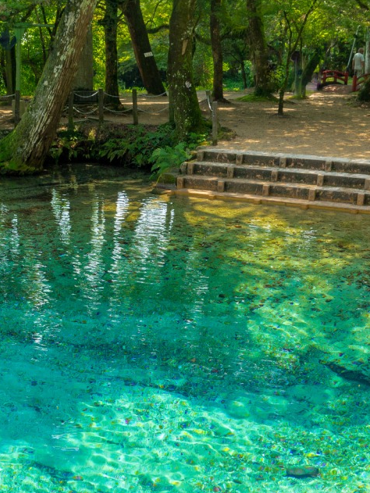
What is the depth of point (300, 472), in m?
5.426
